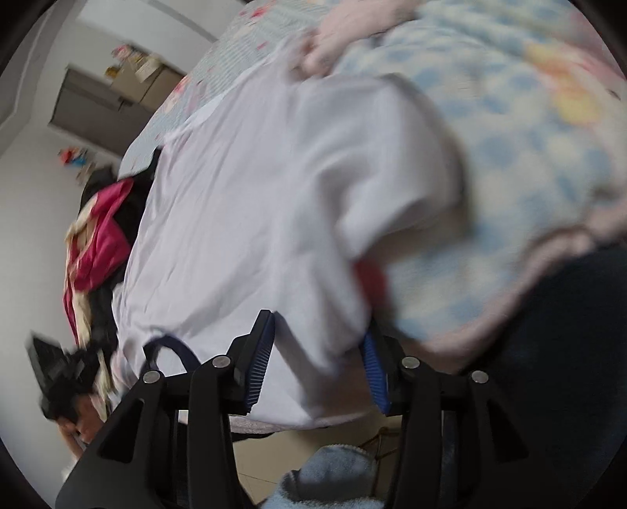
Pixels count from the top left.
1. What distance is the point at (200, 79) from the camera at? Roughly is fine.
approx. 75 cm
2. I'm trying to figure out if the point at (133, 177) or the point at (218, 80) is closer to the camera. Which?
the point at (133, 177)
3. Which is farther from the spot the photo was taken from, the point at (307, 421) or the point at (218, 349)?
the point at (218, 349)
